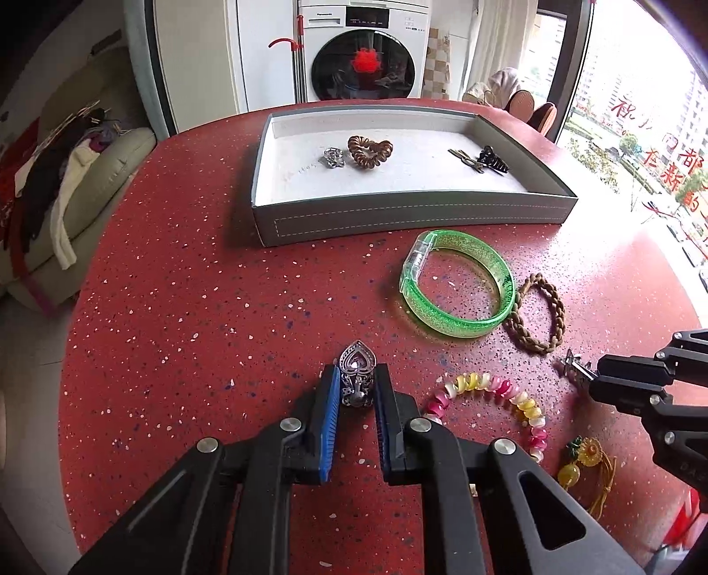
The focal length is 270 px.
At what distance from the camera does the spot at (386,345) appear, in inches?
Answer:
The spot at (386,345) sits about 5.6 in away.
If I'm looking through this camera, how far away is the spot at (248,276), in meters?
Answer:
The camera is 0.165 m from the spot at (248,276).
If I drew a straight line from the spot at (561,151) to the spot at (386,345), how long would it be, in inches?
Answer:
Close to 21.6 in.
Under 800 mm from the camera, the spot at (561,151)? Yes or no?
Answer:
yes
